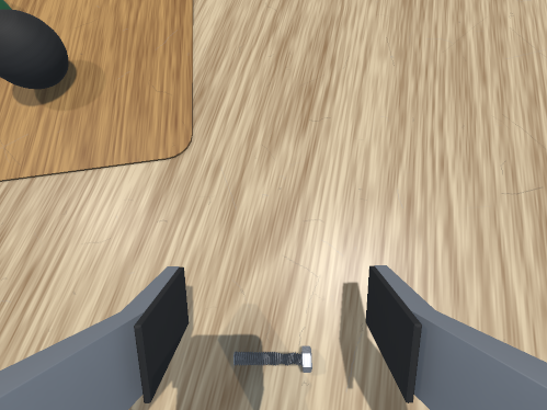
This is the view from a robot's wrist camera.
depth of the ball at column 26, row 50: 14.5 cm
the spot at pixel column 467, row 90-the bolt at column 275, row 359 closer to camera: the bolt at column 275, row 359
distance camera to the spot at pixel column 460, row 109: 14.8 cm
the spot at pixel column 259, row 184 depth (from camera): 14.0 cm
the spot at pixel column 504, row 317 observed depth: 11.1 cm
